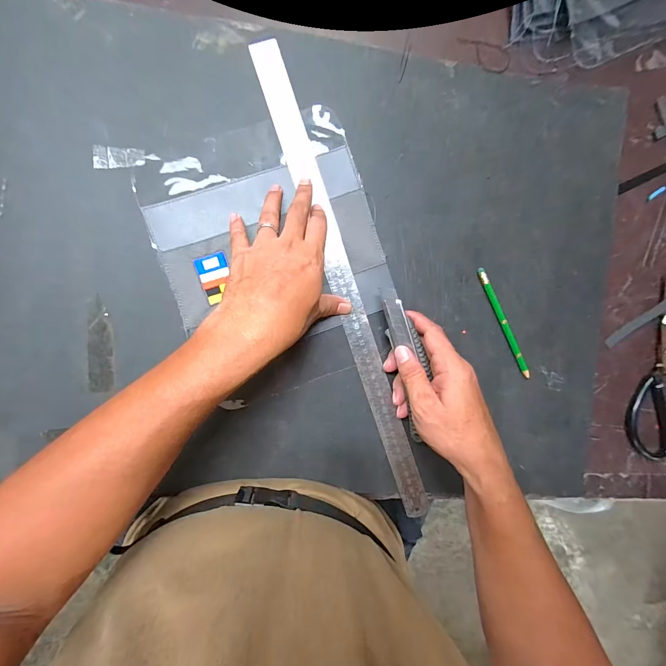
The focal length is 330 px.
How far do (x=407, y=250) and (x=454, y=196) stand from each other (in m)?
0.081

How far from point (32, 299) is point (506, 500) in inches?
18.63

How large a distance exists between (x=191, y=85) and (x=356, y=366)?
33.2 cm

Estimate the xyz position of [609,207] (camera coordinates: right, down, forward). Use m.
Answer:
(0.322, -0.146, 0.385)

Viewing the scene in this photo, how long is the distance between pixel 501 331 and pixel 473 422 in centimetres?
14.5

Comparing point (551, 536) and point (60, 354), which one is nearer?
point (60, 354)

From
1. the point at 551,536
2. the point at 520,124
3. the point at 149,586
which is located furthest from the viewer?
the point at 551,536

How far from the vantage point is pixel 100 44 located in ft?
1.049

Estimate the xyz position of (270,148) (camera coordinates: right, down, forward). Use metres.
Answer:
(-0.065, -0.191, 0.342)

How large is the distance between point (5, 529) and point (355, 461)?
0.929ft

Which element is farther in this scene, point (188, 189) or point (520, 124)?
point (520, 124)

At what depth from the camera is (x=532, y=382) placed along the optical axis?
1.273ft

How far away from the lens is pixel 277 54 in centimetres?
33.5

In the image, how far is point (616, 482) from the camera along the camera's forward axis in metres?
0.411

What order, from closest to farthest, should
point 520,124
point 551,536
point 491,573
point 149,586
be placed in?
point 149,586 → point 491,573 → point 520,124 → point 551,536

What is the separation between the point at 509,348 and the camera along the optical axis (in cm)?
38.1

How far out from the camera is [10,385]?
32.6 centimetres

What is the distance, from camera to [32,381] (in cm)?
32.7

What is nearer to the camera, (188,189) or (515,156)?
(188,189)

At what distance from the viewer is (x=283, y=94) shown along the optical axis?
0.339 meters

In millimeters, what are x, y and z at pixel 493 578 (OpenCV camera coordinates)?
(148, 226, 306)

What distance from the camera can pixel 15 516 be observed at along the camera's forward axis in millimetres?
208

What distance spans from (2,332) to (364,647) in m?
0.409
